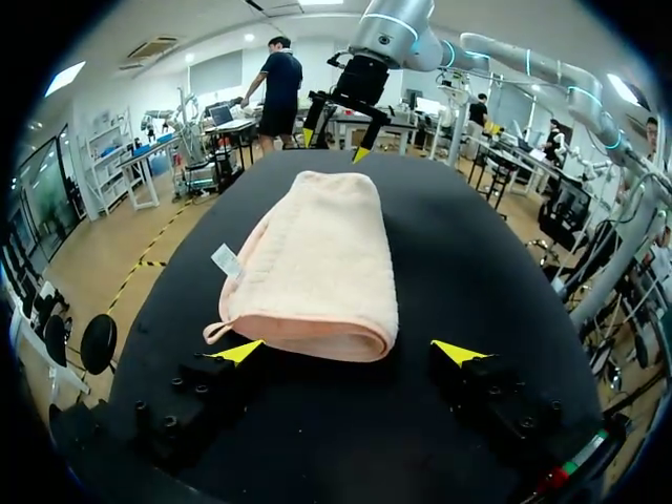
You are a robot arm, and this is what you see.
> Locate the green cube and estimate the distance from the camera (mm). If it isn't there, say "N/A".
N/A
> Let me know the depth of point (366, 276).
around 225 mm
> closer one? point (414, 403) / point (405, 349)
point (414, 403)
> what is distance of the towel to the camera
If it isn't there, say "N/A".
around 234 mm
